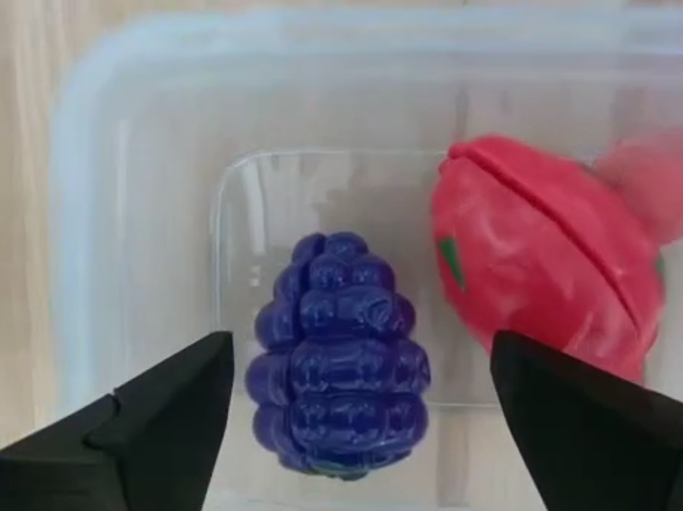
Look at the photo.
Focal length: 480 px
Relative to the jaws and in their own frame, the red fruit at <536, 255> is 37 mm right, 23 mm up and 5 mm forward.
Measured sideways from the fingers, the position of the dark purple fruit at <339, 355> is 6 mm left.
